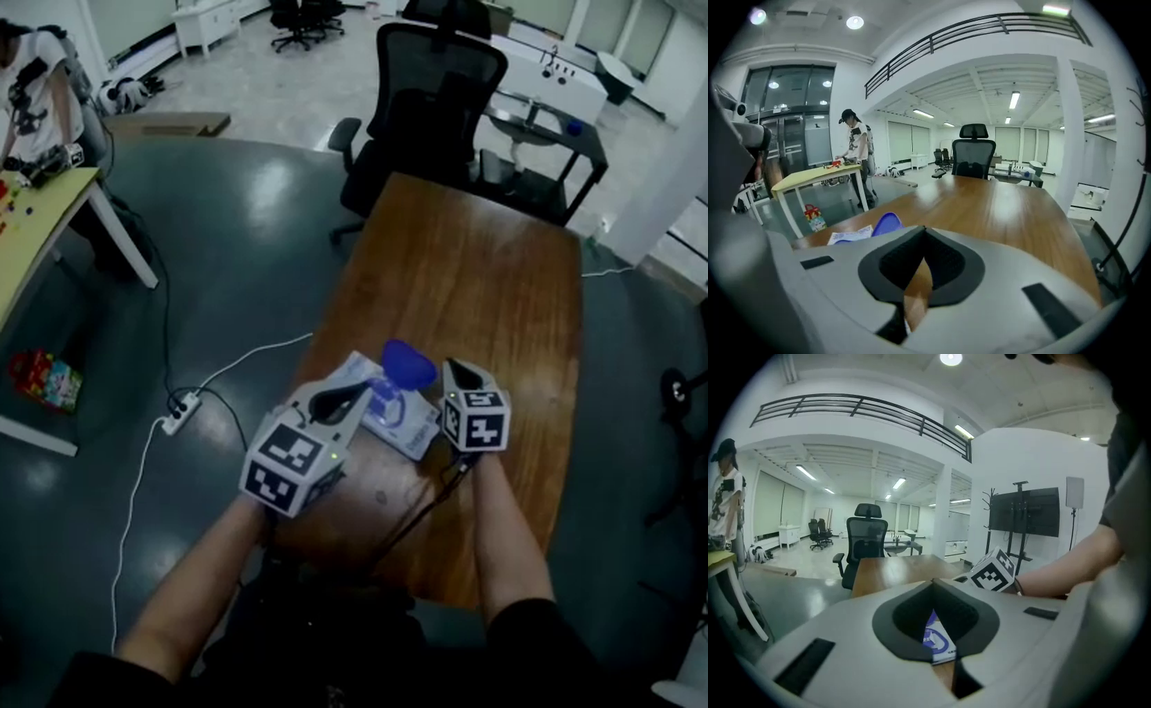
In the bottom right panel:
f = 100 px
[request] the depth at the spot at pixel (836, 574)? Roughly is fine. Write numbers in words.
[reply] one hundred sixty-one centimetres
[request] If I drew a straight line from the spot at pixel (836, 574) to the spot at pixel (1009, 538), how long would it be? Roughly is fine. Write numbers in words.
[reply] three hundred twenty-two centimetres
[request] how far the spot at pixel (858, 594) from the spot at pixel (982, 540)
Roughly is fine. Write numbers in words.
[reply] two hundred forty centimetres
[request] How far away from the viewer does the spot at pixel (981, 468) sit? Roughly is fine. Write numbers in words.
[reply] two hundred twenty-four centimetres
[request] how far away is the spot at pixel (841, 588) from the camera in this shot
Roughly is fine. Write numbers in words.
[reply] one hundred twenty-six centimetres
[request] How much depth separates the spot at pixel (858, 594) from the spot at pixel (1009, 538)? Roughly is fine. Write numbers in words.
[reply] one hundred six centimetres
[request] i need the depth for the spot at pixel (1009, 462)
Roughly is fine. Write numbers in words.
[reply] one hundred sixty-two centimetres
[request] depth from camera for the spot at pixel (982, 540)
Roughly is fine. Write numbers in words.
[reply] two hundred twenty-two centimetres
